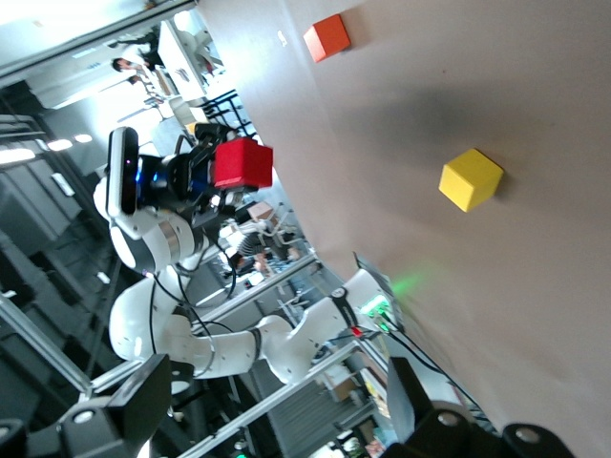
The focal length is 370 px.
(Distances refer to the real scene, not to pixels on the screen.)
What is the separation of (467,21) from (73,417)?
0.451 m

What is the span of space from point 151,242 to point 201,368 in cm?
63.9

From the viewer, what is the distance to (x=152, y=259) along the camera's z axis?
0.513m

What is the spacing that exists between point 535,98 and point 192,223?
450 millimetres

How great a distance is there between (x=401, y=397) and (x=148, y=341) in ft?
2.709

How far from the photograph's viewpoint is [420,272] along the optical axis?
0.800 metres

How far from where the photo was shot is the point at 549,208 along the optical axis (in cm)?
40.9

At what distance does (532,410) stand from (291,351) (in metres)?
0.561

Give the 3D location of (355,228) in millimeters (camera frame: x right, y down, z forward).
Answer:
(134, -6, 1042)

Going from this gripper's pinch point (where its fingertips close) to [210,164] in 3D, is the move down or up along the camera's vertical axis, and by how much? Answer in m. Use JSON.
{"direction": "up", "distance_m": 0.146}

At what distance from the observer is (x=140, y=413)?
121 mm

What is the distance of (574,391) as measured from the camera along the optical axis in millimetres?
535

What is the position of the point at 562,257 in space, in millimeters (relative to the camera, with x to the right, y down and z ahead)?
(298, 31, 428)

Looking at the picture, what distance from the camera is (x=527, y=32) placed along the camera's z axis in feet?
1.090

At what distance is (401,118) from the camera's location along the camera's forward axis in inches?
22.51

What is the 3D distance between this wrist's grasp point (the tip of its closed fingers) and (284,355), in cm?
88.0

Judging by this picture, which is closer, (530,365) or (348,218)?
(530,365)

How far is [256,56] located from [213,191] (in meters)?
0.700

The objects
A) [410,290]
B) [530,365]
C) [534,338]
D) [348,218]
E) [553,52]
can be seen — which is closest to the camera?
[553,52]

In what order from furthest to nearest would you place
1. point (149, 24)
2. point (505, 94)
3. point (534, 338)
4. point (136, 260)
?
point (149, 24), point (534, 338), point (136, 260), point (505, 94)

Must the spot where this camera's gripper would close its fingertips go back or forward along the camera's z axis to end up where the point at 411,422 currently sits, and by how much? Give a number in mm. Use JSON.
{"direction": "back", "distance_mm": 48}

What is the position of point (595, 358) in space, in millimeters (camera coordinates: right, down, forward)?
(364, 162, 464)

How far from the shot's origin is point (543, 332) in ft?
1.731

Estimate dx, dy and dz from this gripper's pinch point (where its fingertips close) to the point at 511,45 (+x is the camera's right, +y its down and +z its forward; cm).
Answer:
(20.6, -23.8, 18.7)

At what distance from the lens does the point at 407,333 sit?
43.80 inches

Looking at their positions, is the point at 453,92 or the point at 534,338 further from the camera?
the point at 534,338

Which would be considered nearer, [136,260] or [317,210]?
[136,260]
